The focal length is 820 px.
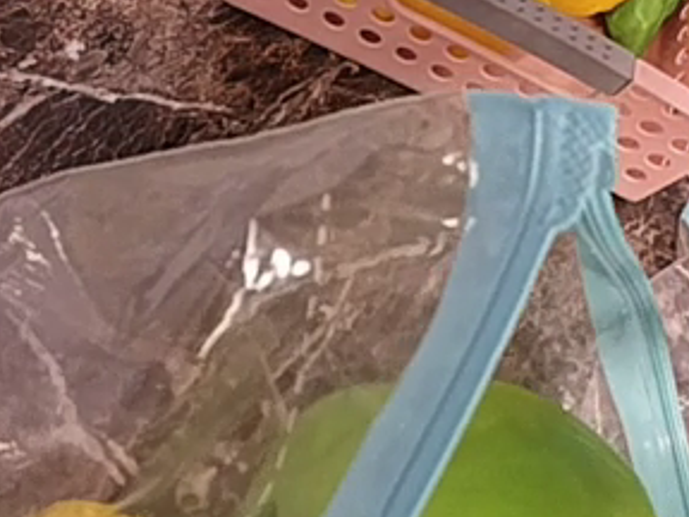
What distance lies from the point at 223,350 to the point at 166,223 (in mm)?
47

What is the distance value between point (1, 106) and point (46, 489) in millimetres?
133

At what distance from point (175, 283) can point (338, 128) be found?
0.275ft

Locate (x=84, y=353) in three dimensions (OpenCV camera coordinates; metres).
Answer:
(-0.084, 0.030, 0.255)

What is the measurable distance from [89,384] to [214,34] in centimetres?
13.9

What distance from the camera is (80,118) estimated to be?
10.92 inches

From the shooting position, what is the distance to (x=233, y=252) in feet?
0.913

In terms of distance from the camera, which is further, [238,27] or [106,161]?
[238,27]

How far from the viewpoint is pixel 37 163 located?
268 mm

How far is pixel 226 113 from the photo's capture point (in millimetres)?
295

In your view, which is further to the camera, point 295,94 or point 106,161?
point 295,94

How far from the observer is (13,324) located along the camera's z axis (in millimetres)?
251

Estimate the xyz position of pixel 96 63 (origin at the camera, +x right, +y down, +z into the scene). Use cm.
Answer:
(-9.0, -7.2, 28.6)

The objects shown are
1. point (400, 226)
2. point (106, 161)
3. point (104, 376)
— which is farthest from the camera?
point (400, 226)

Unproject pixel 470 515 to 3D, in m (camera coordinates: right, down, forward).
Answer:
(0.018, 0.036, 0.111)

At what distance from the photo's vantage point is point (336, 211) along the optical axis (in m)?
0.294

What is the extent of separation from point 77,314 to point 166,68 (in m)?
0.098

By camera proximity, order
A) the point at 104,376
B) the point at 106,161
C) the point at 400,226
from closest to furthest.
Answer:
the point at 104,376 < the point at 106,161 < the point at 400,226

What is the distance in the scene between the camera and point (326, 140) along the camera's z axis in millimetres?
298

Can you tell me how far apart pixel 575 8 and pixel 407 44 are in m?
0.088

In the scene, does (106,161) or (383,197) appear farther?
(383,197)

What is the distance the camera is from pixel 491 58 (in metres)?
0.275

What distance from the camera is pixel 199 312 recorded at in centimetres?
27.0
